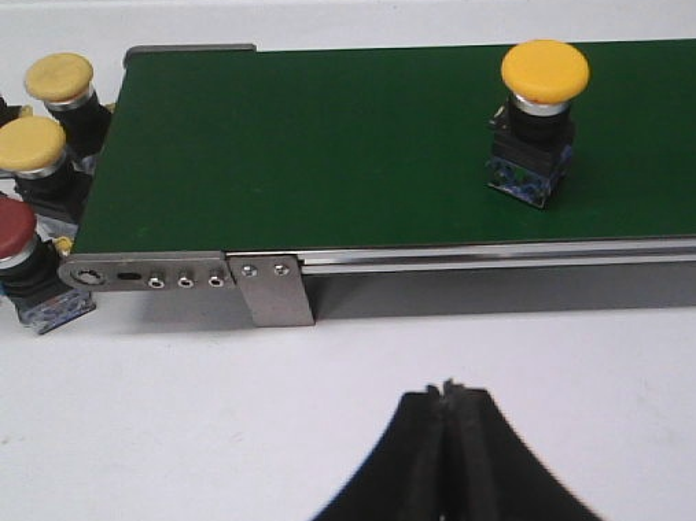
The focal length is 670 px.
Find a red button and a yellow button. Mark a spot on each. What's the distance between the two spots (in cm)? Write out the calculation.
Red button: at (17, 215), depth ≈ 33.2 cm
Yellow button: at (544, 70), depth ≈ 29.8 cm
Offset across the image ≈ 26.0 cm
Depth offset = 33.2 - 29.8 = 3.4 cm
Distance = √(offset across the image² + depth offset²) = √(26.0² + 3.4²) = 26.2 cm
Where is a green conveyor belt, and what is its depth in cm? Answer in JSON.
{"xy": [297, 150], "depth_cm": 36.7}
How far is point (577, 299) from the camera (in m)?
0.398
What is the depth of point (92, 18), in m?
0.535
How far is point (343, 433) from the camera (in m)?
0.352
